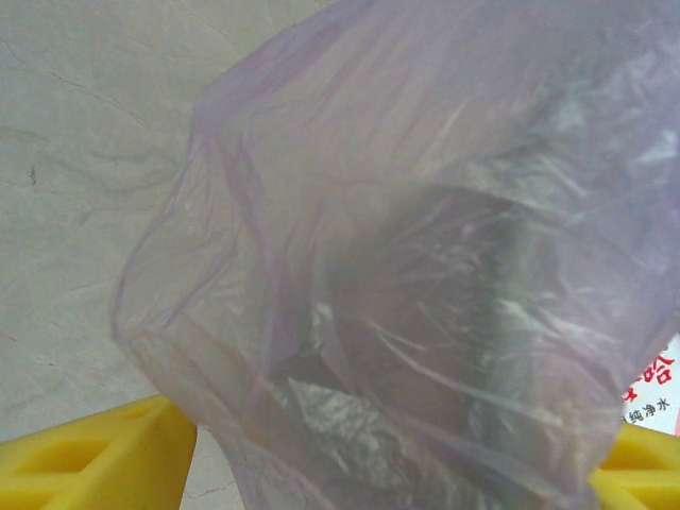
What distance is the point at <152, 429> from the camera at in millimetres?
74mm

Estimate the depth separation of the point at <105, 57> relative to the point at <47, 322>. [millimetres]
50mm

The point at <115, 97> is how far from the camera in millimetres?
313mm

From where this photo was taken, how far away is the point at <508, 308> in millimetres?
62mm

